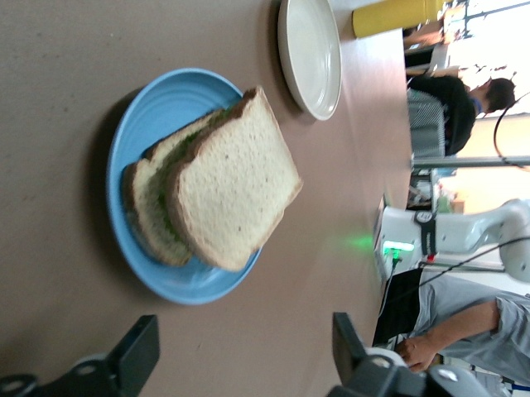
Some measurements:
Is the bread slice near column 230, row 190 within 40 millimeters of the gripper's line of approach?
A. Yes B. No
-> B.
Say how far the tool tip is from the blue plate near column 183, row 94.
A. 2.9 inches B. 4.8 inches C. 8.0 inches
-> C.
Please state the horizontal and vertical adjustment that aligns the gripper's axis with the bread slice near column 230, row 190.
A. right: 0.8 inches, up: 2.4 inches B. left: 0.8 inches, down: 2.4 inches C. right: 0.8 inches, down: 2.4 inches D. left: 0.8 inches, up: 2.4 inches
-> D.
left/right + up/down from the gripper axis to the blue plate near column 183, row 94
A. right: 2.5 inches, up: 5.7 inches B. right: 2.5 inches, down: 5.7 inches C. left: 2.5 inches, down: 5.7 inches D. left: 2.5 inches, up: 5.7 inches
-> D.
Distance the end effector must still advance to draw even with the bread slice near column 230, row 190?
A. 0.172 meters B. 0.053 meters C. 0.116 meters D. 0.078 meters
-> C.
